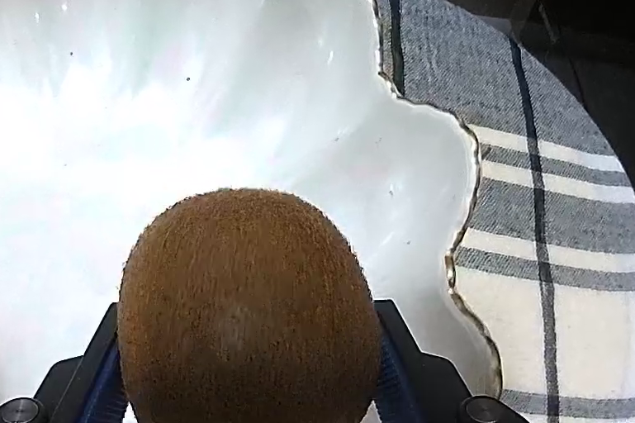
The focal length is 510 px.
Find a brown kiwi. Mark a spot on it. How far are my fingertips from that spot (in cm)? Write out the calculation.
Where the fingertips would meet: at (254, 319), depth ≈ 12.9 cm
Brown kiwi: at (249, 327), depth ≈ 8.6 cm
Ahead = object depth − fingertip depth = 8.6 − 12.9 = -4.3 cm
Right of the fingertips ≈ -0.1 cm
Down from the fingertips ≈ -1.1 cm
Total distance = √(ahead² + right² + down²) = √((-4.3)² + (-0.1)² + (-1.1)²) = 4.4 cm
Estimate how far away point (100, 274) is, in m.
0.187
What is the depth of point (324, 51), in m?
0.163
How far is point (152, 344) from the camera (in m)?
0.091
